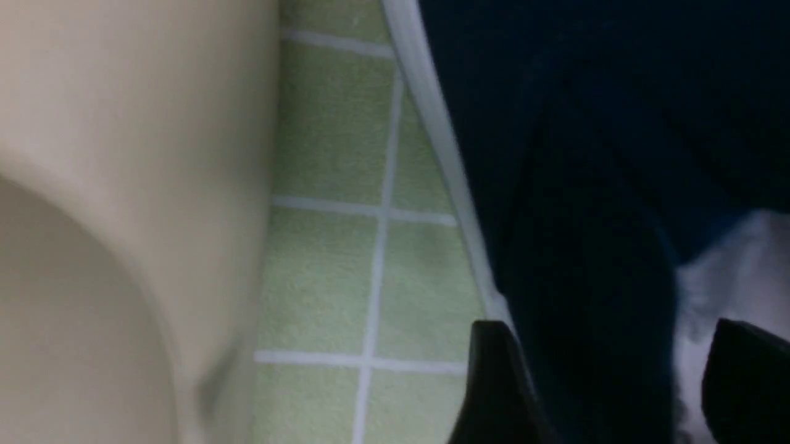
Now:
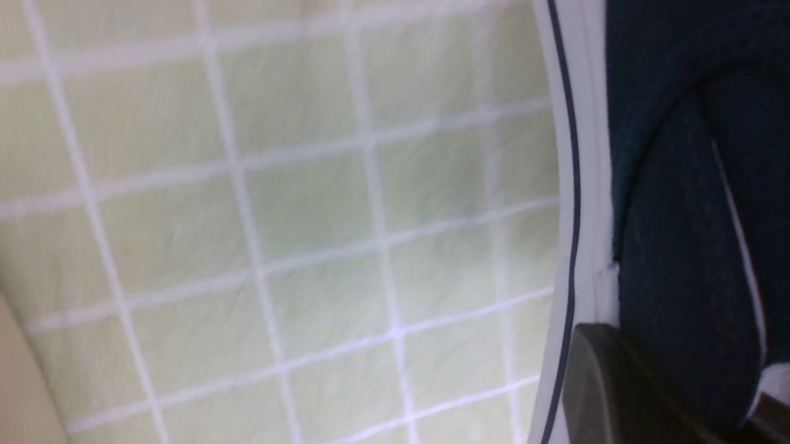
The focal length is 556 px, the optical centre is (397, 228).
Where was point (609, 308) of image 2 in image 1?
moved
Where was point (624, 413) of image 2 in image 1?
on the gripper
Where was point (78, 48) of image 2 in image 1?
out of view
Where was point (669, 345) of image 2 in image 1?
on the gripper
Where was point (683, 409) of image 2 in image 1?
on the gripper
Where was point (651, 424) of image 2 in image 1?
on the gripper
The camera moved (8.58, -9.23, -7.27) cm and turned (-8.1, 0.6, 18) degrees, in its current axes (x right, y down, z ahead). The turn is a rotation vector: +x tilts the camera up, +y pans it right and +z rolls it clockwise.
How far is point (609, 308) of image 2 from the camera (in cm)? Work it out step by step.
In image 1: it moved, so can't triangulate
Depth ≈ 11.0 cm
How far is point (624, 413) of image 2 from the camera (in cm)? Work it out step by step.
In image 1: it moves with the camera, so can't triangulate
Depth ≈ 8.7 cm
